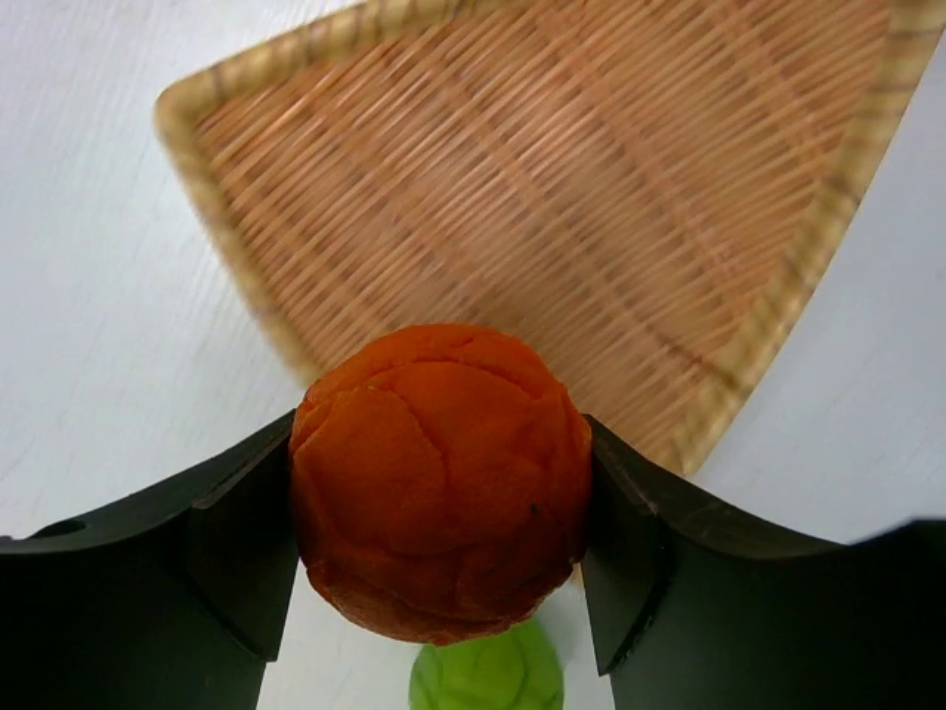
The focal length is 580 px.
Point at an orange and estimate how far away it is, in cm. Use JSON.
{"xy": [441, 450], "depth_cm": 10.2}
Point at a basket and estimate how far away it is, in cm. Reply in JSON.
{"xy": [615, 184], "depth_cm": 21.3}
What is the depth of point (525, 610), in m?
0.108
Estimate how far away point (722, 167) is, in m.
0.201
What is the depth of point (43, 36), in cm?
19.6
